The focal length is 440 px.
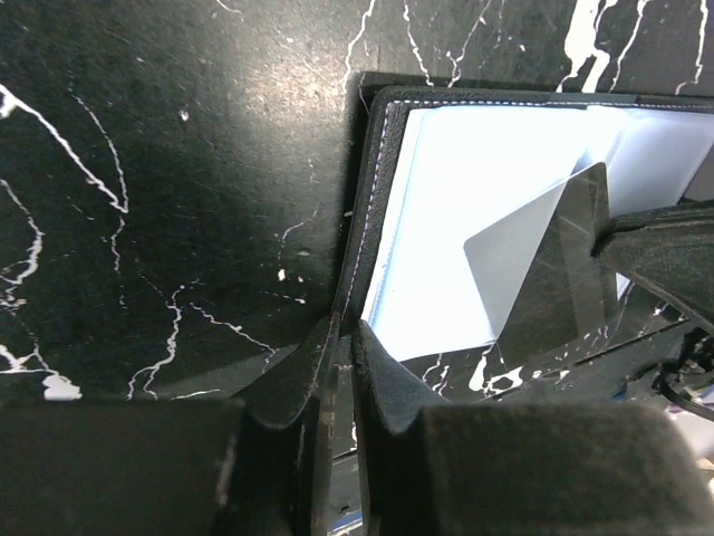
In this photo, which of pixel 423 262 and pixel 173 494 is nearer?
pixel 173 494

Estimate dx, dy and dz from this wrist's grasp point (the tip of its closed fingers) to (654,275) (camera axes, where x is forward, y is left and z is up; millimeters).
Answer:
(4, -110, 17)

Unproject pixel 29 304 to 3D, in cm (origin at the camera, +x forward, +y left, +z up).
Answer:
(10.5, 7.8, -0.8)

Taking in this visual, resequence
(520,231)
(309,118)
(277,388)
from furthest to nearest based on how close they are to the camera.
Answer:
(520,231)
(309,118)
(277,388)

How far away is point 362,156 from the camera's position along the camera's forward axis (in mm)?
119

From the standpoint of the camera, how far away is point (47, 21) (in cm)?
7.7

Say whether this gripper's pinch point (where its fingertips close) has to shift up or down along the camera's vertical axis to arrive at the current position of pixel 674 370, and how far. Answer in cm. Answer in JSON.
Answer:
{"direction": "down", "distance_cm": 5.6}

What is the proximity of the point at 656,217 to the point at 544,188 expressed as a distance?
4.7 centimetres

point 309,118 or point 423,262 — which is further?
point 423,262

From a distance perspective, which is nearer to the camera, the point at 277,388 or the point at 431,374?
the point at 277,388

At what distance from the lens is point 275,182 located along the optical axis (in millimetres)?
113

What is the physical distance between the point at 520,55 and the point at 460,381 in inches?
5.74

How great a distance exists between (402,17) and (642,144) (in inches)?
4.18

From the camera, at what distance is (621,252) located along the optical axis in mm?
156

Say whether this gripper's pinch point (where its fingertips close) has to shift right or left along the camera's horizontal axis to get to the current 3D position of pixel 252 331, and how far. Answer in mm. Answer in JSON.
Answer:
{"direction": "left", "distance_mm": 29}

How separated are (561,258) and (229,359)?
5.04 inches

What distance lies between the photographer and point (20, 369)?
0.374ft

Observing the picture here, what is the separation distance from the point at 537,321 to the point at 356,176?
117mm

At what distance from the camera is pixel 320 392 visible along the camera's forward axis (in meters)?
0.09

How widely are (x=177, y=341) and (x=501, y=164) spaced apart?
0.363ft

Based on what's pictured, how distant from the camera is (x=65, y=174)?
0.303 feet

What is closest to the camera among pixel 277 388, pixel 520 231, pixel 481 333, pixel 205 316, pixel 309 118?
pixel 277 388

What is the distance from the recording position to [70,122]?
3.44 inches

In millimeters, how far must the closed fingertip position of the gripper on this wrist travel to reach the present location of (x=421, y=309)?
30

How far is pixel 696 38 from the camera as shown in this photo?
145mm

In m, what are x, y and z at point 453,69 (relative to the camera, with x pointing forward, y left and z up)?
(0.115, -0.028, 0.053)

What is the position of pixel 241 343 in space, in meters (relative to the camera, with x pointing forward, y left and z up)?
(0.140, 0.034, -0.023)
